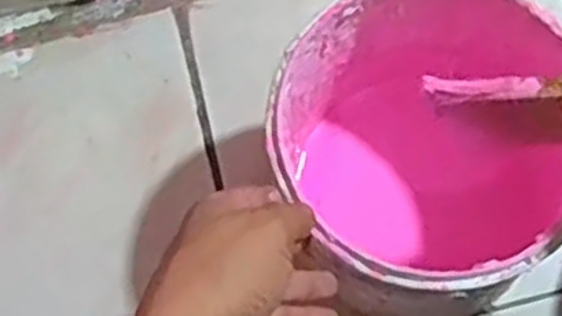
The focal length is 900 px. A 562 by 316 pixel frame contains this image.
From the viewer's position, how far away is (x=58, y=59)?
710 millimetres

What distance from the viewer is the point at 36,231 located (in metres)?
0.666

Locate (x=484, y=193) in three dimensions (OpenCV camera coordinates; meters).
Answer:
(0.137, 0.023, 0.607)

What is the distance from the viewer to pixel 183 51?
70.2cm

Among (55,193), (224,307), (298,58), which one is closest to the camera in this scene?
(224,307)

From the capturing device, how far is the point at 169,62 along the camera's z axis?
0.701m

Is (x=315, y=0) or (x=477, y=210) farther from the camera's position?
(x=315, y=0)

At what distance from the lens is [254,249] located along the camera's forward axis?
362 millimetres

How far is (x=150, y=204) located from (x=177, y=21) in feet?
0.489

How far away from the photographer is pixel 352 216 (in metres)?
0.626

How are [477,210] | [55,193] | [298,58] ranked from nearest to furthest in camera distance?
1. [298,58]
2. [477,210]
3. [55,193]

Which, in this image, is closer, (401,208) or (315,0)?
(401,208)

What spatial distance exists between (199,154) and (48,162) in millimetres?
115

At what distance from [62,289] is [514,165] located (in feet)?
1.076

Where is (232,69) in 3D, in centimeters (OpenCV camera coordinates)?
(-3.7, -6.9, 69.9)

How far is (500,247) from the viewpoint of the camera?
602 mm

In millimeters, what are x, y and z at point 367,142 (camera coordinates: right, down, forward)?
(60, -11, 627)

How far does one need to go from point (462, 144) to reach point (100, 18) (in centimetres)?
30.6

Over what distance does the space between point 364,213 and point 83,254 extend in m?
0.206

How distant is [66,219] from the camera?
0.667m

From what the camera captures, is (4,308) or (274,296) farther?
(4,308)

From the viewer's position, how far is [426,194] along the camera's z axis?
0.615m

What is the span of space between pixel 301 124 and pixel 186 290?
25.1 cm
